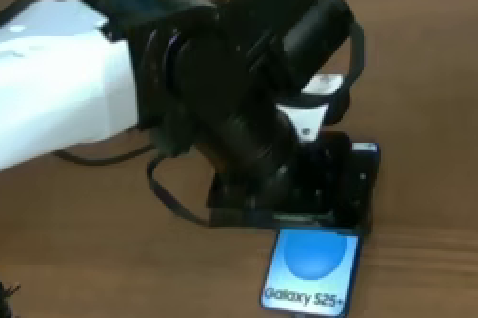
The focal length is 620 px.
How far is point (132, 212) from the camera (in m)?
0.602
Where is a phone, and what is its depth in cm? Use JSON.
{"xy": [315, 254], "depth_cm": 49.0}
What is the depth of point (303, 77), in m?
0.384
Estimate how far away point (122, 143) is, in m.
0.663
